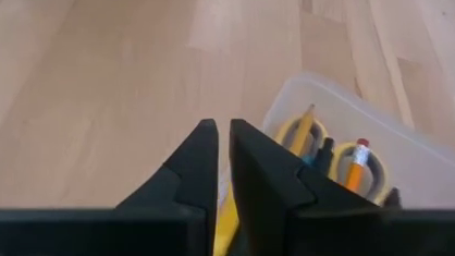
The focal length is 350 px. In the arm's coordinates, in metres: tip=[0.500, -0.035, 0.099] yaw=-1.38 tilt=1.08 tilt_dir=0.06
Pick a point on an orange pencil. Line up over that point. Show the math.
Orange pencil: pixel (361, 154)
Spot straight below the gripper: (168, 239)
Error right in the image: about 0.113 m
Error up in the image: about 0.049 m
Image right, in the arm's axes = (cos(yaw), sin(yaw)) = (cos(-1.38), sin(-1.38)) = (0.190, -0.982)
Image up, in the arm's axes = (-sin(yaw), cos(yaw)) = (0.982, 0.190)
Move = error right * image right + error up * image up = 0.113 * (0.190, -0.982) + 0.049 * (0.982, 0.190) = (0.070, -0.102) m
Goal = tip + move = (0.500, -0.035) + (0.070, -0.102) = (0.570, -0.137) m
Length of the move = sqrt(0.070^2 + (-0.102)^2) = 0.124 m
Lined up before the move (within 0.02 m)? 0.124 >= 0.02, so no
